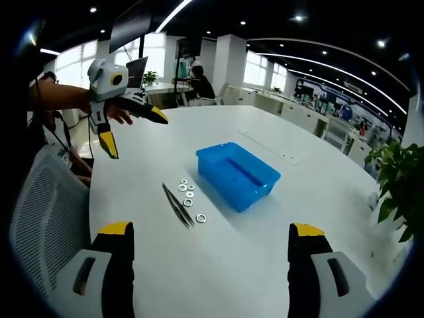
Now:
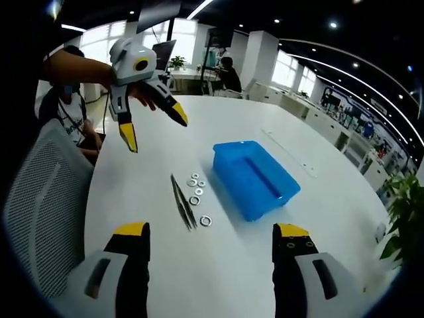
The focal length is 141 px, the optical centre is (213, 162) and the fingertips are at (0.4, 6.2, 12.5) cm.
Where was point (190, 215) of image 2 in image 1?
[186, 215]
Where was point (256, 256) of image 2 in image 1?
[252, 241]
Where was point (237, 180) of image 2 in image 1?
[222, 179]
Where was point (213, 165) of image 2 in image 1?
[198, 170]
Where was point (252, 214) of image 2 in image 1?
[241, 206]
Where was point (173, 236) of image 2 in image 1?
[174, 235]
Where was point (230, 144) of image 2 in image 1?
[211, 148]
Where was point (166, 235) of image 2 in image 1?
[168, 236]
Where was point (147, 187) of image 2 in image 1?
[142, 198]
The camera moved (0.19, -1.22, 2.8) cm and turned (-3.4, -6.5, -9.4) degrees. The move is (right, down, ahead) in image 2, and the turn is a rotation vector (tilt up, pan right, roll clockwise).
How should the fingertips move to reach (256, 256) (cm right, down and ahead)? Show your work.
Same point in image 1: (252, 241)
Lens distortion: too large to triangulate
Estimated depth ≈ 17.5 cm
Right of the camera ≈ 6.7 cm
Down from the camera ≈ 14.5 cm
From the fingertips = (right, down, depth) - fingertips = (6.7, 14.5, 17.5) - (0.4, 6.2, 12.5) = (6.3, 8.3, 5.0) cm
Between the fingers? no
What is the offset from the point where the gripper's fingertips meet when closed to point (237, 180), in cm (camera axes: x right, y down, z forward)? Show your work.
Same point in image 1: (222, 179)
Lens distortion: small
Corrected for the turn = (222, 179) rotated by (3.4, 6.5, 9.4) degrees = (236, 173)
Shift in y = 173 - 180 = -7 px, too small to triangulate
Estimated depth ≈ 23.1 cm
Right of the camera = (x - centre x) · depth / focal length = (237 - 213) · 23.1 / 141 = 3.9 cm
Down from the camera = (y - centre y) · depth / focal length = (180 - 162) · 23.1 / 141 = 2.9 cm
From the fingertips = (right, down, depth) - fingertips = (3.9, 2.9, 23.1) - (0.4, 6.2, 12.5) = (3.5, -3.3, 10.6) cm
Between the fingers? no
